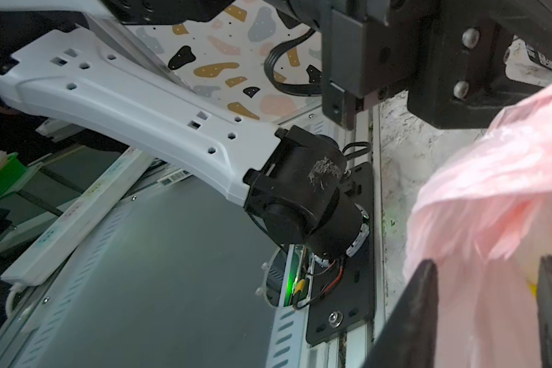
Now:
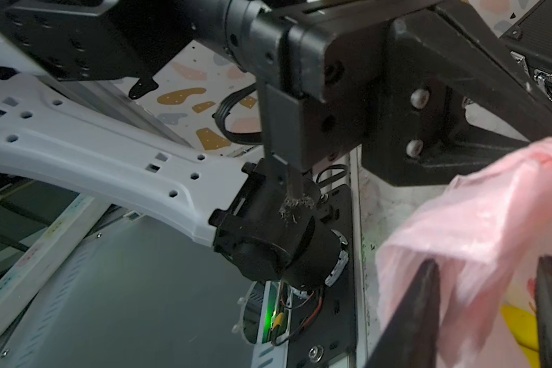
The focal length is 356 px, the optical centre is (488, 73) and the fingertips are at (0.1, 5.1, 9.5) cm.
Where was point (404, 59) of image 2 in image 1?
out of view
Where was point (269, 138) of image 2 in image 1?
[329, 65]
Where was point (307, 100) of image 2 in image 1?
[371, 24]
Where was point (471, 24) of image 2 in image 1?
out of view
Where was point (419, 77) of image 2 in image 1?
[472, 16]
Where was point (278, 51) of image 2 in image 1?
out of view
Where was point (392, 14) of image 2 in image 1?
out of view
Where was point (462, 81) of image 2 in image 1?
[514, 19]
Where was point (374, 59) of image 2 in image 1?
out of view
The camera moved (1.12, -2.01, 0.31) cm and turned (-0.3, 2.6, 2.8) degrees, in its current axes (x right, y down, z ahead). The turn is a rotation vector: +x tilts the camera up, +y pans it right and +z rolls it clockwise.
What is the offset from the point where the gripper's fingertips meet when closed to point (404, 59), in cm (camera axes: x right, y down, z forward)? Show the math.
In image 1: out of view, so can't triangulate
Estimated depth ≈ 12.0 cm
Right of the camera = (x − centre x) × depth / focal length = (404 − 488) × 12.0 / 356 = -2.8 cm
Down from the camera = (y − centre y) × depth / focal length = (59 − 73) × 12.0 / 356 = -0.5 cm
From the fingertips = (right, down, depth) − fingertips = (-2.8, -0.5, 12.0) − (0.1, 5.1, 9.5) = (-2.9, -5.6, 2.5) cm
Between the fingers? no
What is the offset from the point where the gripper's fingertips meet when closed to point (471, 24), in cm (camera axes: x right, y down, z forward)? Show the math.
In image 1: out of view, so can't triangulate
Estimated depth ≈ 13.3 cm
Right of the camera = (x − centre x) × depth / focal length = (471 − 488) × 13.3 / 356 = -0.6 cm
Down from the camera = (y − centre y) × depth / focal length = (24 − 73) × 13.3 / 356 = -1.8 cm
From the fingertips = (right, down, depth) − fingertips = (-0.6, -1.8, 13.3) − (0.1, 5.1, 9.5) = (-0.7, -6.9, 3.8) cm
Between the fingers? no
